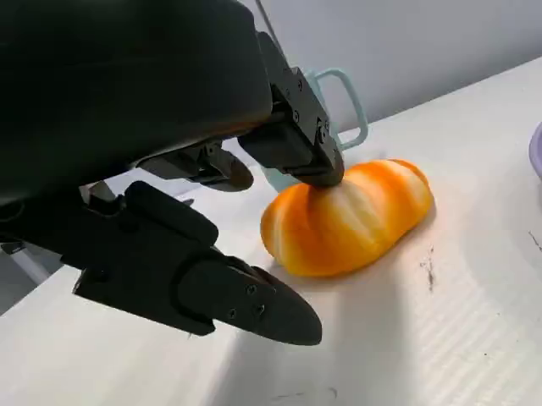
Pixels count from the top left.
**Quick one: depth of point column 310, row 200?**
17.7 centimeters.

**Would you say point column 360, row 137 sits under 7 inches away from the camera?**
No.

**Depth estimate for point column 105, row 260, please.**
8.2 centimeters.

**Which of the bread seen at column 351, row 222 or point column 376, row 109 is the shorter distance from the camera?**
The bread seen at column 351, row 222.

